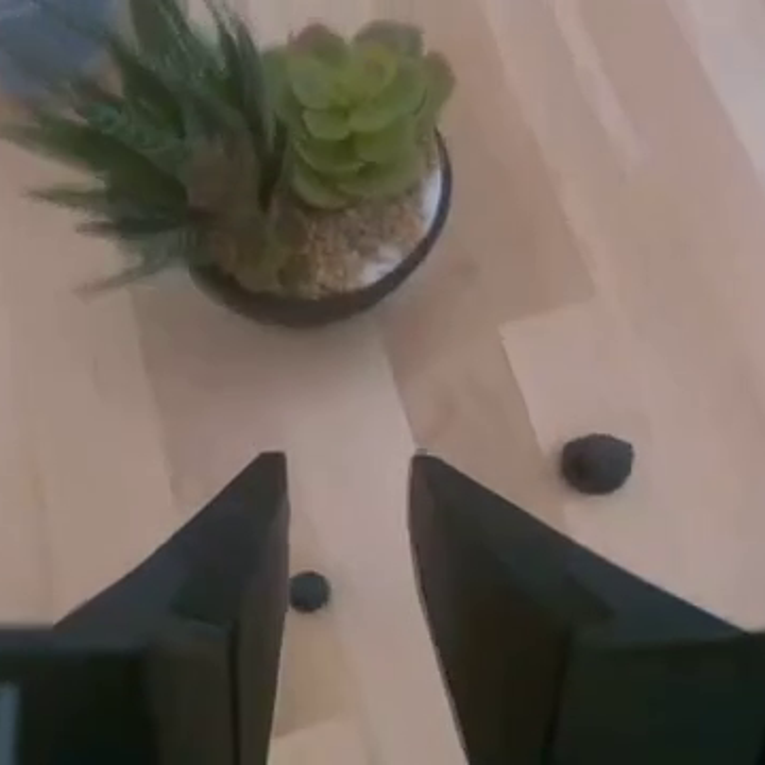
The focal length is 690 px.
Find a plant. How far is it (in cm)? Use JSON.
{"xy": [364, 92], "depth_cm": 21.5}
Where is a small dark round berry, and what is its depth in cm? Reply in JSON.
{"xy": [596, 455], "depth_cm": 25.1}
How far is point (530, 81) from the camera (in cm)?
31.4
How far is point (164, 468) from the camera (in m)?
0.256
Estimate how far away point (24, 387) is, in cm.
26.2
